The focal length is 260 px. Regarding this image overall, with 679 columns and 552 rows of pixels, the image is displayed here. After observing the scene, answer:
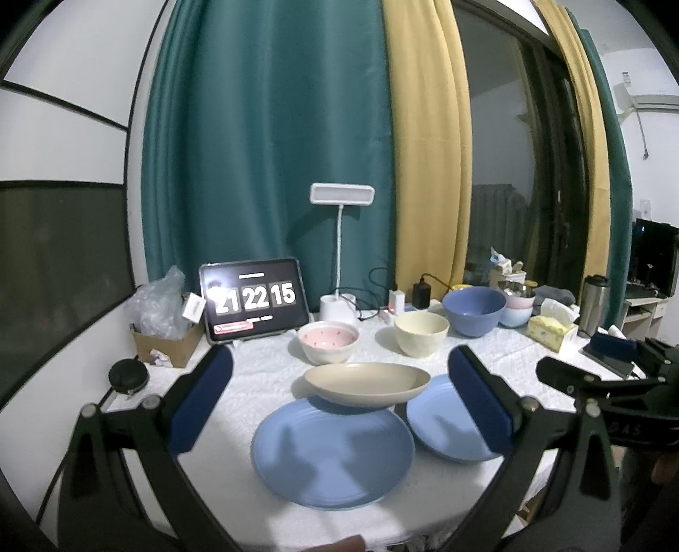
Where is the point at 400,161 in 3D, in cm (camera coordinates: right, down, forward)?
(16.5, -29.1, 62.0)

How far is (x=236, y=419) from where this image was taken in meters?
0.317

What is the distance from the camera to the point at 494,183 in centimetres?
139.3

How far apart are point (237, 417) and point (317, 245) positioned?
452 mm

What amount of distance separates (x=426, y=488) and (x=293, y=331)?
44.4 cm

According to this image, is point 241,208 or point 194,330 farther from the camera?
point 241,208

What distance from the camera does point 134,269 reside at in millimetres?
470

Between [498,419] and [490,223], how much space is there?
1.778 metres

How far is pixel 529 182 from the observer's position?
3.856 feet

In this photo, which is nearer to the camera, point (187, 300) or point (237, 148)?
point (187, 300)

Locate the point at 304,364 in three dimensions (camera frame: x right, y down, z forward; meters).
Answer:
(-0.063, 0.173, 0.479)

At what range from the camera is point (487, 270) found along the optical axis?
0.752 m

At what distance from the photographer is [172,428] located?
0.058 metres

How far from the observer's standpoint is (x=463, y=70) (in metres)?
0.511

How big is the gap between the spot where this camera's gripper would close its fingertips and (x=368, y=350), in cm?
43.0

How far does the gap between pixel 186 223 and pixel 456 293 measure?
72.6 centimetres

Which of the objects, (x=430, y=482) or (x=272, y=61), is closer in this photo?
(x=430, y=482)

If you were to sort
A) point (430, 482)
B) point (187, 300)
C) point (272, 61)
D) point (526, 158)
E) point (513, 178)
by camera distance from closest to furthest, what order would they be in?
point (430, 482) → point (187, 300) → point (272, 61) → point (526, 158) → point (513, 178)

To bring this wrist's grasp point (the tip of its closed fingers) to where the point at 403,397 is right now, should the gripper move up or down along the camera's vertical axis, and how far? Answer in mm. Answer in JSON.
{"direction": "down", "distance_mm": 118}

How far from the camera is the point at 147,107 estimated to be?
407 mm

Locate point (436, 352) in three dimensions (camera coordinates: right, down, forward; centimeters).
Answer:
(21.3, 16.8, 51.2)

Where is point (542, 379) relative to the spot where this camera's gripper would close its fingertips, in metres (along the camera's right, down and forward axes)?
(0.135, 0.035, -0.010)

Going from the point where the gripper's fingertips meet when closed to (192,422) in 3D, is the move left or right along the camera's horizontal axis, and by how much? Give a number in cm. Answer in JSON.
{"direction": "left", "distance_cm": 5.0}

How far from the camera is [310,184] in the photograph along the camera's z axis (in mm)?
619

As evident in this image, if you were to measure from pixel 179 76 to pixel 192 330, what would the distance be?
2.134ft

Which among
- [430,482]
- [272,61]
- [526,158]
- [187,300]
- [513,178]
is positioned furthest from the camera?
[513,178]

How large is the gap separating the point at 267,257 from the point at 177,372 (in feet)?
1.181
